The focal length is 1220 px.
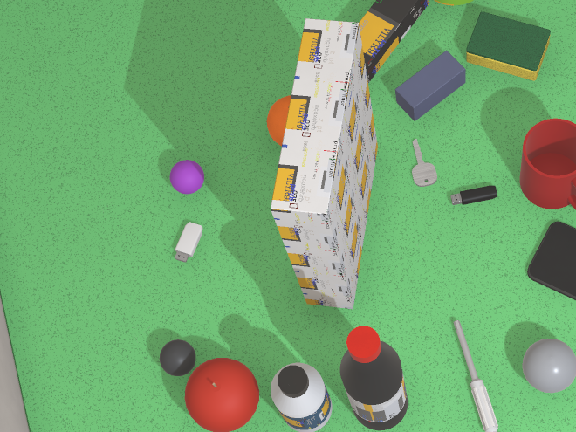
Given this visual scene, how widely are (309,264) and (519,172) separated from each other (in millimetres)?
304

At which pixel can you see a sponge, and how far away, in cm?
[508,45], 141.5 cm

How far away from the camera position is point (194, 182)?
1401 mm

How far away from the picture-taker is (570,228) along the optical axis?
1.343 meters

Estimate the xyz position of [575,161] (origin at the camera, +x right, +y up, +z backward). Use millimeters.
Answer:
(325, 62, -1369)

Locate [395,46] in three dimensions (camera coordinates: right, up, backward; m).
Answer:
(0.130, 0.204, -1.466)

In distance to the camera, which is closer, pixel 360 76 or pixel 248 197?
pixel 360 76

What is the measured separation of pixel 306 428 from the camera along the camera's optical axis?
4.221 feet

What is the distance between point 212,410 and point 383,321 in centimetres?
21.7

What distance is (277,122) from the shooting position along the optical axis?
1.391 meters

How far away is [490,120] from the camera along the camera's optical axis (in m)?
1.415

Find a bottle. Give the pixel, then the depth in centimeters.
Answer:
[373, 380], 114.5 centimeters

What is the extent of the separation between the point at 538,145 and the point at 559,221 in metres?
0.088

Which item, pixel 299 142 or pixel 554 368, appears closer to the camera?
pixel 299 142

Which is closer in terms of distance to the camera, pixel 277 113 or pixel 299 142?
pixel 299 142

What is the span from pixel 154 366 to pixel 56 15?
486 mm

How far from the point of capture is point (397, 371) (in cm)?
116.7

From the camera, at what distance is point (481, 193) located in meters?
1.368

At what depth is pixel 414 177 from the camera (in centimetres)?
139.7

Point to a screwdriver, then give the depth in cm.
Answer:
(477, 387), 128.3 cm

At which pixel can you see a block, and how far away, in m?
[430,85], 1.403 m
